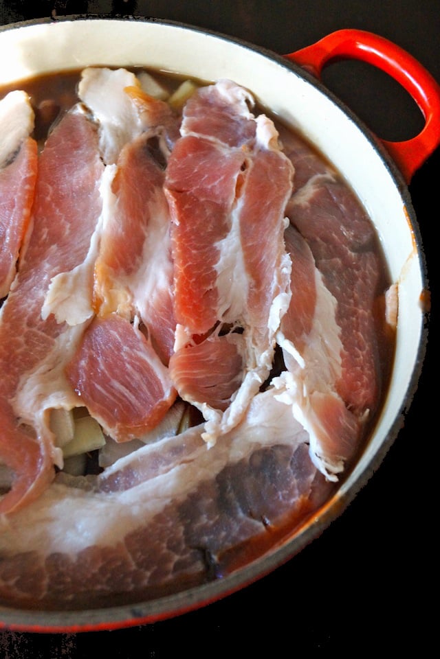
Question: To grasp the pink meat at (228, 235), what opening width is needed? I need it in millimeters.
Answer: 48 millimeters, roughly.

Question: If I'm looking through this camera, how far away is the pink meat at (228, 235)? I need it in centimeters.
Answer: The camera is 36.9 centimeters from the pink meat at (228, 235).

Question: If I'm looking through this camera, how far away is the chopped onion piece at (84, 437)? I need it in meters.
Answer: Depth: 0.343 meters.

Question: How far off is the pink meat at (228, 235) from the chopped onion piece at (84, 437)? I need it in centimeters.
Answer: 11.0 centimeters or so.

